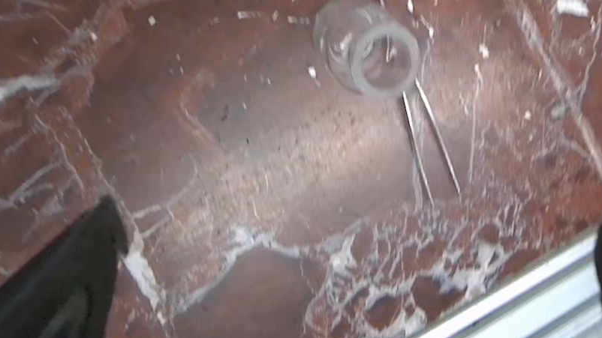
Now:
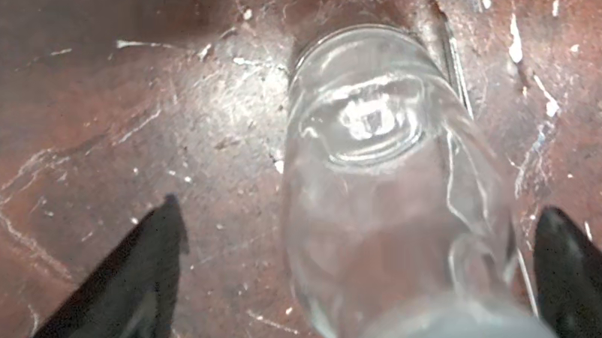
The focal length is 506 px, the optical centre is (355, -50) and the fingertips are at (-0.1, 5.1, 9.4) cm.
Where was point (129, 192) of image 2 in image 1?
[243, 90]
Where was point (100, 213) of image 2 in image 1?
[229, 102]
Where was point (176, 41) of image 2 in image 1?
[263, 12]
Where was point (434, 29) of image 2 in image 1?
out of view
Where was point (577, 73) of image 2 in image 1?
[439, 14]
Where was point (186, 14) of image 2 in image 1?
out of view
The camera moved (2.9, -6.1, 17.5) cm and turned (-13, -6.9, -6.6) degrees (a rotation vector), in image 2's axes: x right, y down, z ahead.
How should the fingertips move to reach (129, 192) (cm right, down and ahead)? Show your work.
Match in image 1: (243, 90)
Lens distortion: small
With the camera's turn undone = (243, 90) rotated by (13, 6.9, 6.6) degrees = (300, -39)
Shift in y = -39 - 192 = -231 px
Pixels from centre = -39 - (-50) = 11 px
Depth = (focal length * move down - pixels from centre * move ahead) / shift = (506 * (-6.1) - 11 * 17.5) / (-231) = (-3086.6 - 192.5) / (-231) = -3279.1 / (-231) = 14.2 cm
Right of the camera ~ -6.3 cm
Down from the camera ~ 6.4 cm
From the fingertips = (right, down, depth) - fingertips = (-6.3, 6.4, 14.2) - (-0.1, 5.1, 9.4) = (-6.2, 1.3, 4.8) cm
If I closed now, would that point be between the fingertips? no
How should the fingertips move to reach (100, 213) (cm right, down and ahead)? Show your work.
Match in image 1: (229, 102)
Lens distortion: small
With the camera's turn undone = (229, 102) rotated by (13, 6.9, 6.6) degrees = (287, -30)
Shift in y = -30 - 213 = -243 px
Pixels from centre = -30 - (-50) = 20 px
Depth = (focal length * move down - pixels from centre * move ahead) / shift = (506 * (-6.1) - 20 * 17.5) / (-243) = (-3086.6 - 350) / (-243) = -3436.6 / (-243) = 14.1 cm
Right of the camera ~ -7.1 cm
Down from the camera ~ 6.9 cm
From the fingertips = (right, down, depth) - fingertips = (-7.1, 6.9, 14.1) - (-0.1, 5.1, 9.4) = (-7.0, 1.8, 4.7) cm
If I closed now, would that point be between the fingertips? no
